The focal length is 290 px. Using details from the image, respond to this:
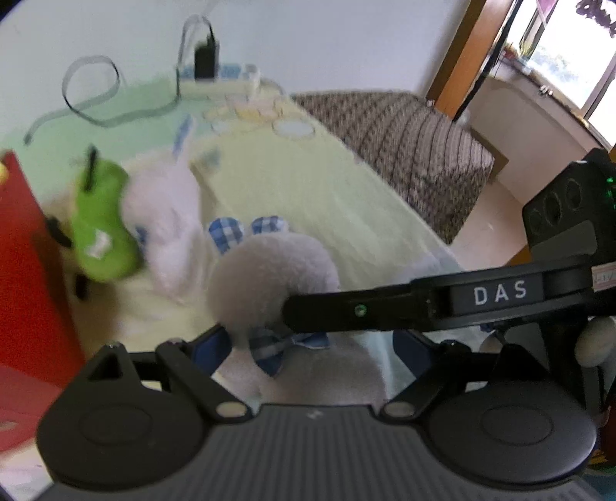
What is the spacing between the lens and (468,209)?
1.010 metres

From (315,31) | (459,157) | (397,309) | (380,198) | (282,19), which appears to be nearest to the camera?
(397,309)

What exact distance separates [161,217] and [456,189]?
2.807 feet

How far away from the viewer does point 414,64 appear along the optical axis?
0.902 m

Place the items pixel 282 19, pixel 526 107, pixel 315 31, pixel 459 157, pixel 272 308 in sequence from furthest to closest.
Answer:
pixel 526 107 → pixel 459 157 → pixel 315 31 → pixel 282 19 → pixel 272 308

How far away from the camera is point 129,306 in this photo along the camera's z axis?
0.700 feet

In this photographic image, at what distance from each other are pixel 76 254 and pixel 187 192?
111mm

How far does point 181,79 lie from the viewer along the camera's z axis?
394 millimetres

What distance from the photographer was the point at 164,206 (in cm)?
19.0

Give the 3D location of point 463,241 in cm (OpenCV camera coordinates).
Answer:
(84.8, -8.4, 151.3)

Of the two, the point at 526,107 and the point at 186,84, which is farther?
the point at 526,107

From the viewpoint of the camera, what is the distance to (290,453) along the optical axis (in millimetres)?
47

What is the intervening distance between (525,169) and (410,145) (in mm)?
1875

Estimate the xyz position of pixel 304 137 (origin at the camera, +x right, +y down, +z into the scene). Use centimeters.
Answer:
(-1.9, -18.0, 40.9)

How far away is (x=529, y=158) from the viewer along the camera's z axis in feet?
5.761

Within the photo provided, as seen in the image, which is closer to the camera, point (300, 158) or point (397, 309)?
point (397, 309)

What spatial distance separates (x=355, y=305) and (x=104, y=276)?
19.9cm

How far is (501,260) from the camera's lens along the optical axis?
1.526m

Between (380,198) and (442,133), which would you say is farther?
(442,133)

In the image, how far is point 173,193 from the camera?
19.7 cm

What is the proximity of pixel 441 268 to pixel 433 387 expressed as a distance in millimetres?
277

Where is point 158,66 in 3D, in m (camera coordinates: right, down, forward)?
(-0.338, -0.404, 0.439)

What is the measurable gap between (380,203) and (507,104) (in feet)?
7.384
